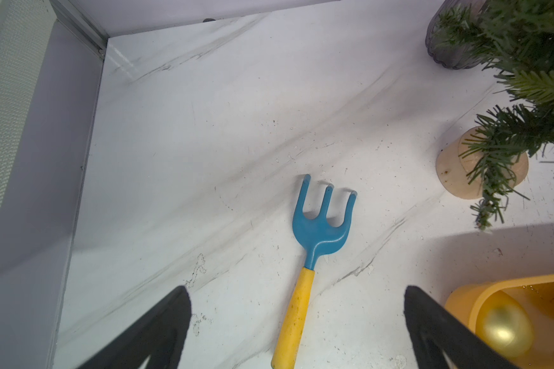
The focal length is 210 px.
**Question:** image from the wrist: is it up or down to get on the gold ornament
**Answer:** down

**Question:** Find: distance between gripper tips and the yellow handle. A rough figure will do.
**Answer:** about 18 centimeters

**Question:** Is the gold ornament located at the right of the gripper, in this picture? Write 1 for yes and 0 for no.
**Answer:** 1

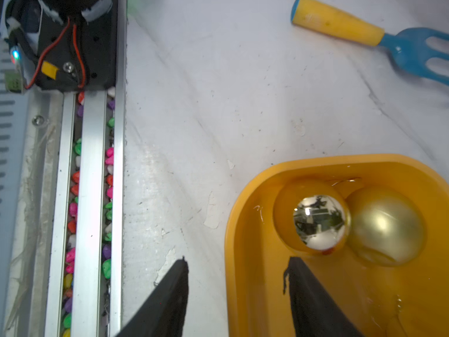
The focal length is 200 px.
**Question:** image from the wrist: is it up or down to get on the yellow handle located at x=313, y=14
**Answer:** up

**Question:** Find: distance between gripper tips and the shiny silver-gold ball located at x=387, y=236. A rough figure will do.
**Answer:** about 12 centimeters

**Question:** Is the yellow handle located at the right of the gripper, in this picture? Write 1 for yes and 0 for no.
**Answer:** 1

